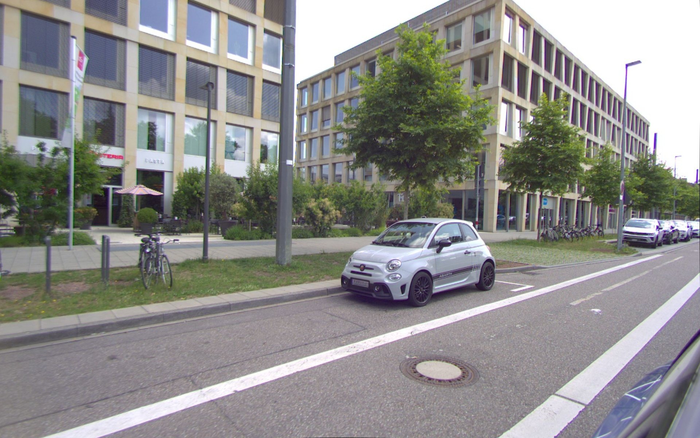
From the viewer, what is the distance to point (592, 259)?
1356cm

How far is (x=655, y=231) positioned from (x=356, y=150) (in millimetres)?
18409

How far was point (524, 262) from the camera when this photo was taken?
1198 centimetres

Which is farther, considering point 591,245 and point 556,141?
point 556,141

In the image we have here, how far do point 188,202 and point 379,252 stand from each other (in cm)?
1655

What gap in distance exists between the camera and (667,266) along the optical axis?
11633 millimetres

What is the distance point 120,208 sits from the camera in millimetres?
21403

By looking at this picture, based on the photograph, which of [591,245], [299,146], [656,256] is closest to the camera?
[656,256]

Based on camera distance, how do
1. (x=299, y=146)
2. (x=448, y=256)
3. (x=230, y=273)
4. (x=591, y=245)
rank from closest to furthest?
(x=448, y=256), (x=230, y=273), (x=591, y=245), (x=299, y=146)

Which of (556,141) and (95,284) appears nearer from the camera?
(95,284)

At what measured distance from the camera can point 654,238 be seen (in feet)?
65.4

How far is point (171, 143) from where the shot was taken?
939 inches

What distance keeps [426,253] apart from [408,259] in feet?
1.46

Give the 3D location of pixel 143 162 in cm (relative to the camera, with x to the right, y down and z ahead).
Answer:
(-1265, -318, 2274)

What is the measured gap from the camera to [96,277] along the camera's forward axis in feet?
24.6

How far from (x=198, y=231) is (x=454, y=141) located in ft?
48.7

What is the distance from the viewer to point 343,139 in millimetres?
12944

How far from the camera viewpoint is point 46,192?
12197 millimetres

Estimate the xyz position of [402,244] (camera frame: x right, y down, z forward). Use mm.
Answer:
(1055, 531, 6685)

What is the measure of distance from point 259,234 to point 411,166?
24.6 feet

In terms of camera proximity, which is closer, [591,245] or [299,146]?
[591,245]

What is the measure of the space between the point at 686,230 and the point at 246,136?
33647 millimetres

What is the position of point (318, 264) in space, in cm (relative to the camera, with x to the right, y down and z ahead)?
(-79, 138, 1054)
